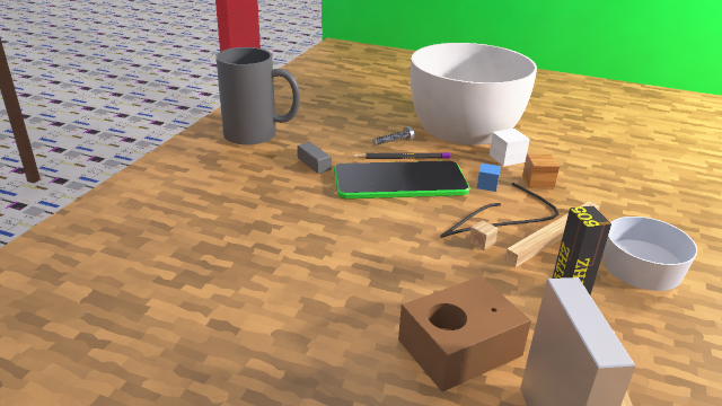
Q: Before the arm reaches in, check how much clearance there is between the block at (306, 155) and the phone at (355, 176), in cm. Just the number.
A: 0.4
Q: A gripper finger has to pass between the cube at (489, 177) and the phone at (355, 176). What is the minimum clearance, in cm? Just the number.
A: 1.1
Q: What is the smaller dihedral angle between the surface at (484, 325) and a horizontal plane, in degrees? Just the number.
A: 0
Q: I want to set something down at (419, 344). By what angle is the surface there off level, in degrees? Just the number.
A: 90
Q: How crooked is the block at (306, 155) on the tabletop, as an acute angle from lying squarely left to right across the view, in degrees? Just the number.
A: 54
